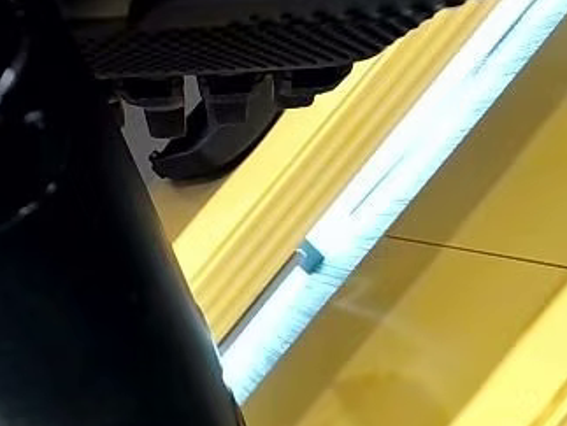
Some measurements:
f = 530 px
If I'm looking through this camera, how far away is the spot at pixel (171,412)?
6.8 cm from the camera.
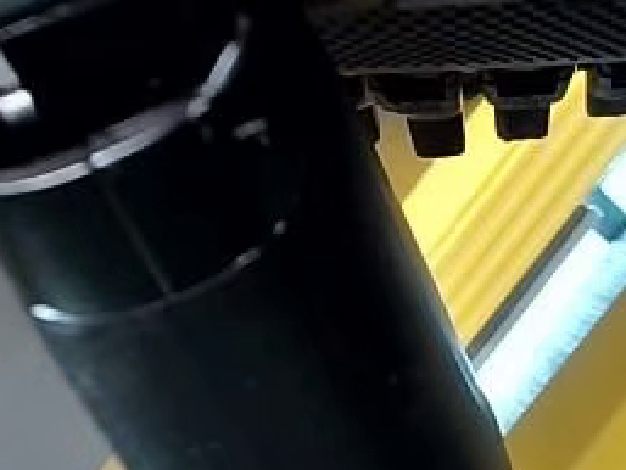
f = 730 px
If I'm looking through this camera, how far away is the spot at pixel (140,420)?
6.7 cm from the camera.
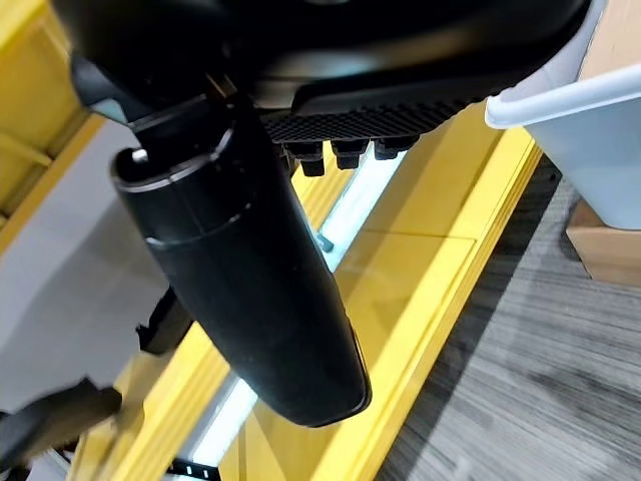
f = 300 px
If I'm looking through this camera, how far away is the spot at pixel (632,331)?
57.9 cm from the camera.
